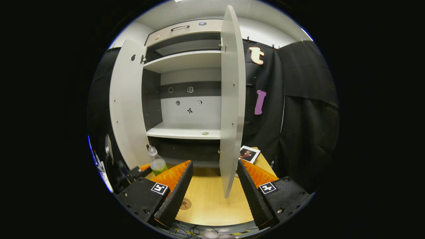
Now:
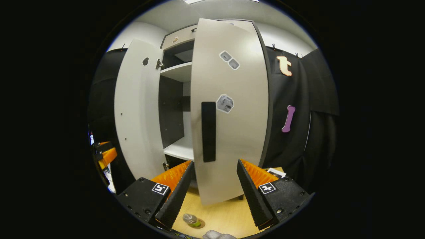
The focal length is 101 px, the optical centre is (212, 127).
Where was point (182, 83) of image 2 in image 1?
[160, 74]
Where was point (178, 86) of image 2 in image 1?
[156, 77]
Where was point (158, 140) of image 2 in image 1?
[142, 124]
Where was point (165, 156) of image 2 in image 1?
[148, 137]
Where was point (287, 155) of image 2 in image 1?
[262, 136]
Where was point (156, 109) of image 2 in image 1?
[140, 97]
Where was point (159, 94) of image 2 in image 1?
[142, 84]
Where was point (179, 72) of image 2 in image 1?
[159, 65]
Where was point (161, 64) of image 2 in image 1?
[144, 59]
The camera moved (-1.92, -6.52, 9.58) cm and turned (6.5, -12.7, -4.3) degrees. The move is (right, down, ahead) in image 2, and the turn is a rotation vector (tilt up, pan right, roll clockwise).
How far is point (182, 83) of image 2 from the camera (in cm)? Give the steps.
In image 1: (160, 74)
Lens distortion: too large to triangulate
Depth by eye ~ 58.3 cm
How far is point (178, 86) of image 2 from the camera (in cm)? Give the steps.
In image 1: (156, 77)
Lens distortion: too large to triangulate
Depth by eye ~ 54.5 cm
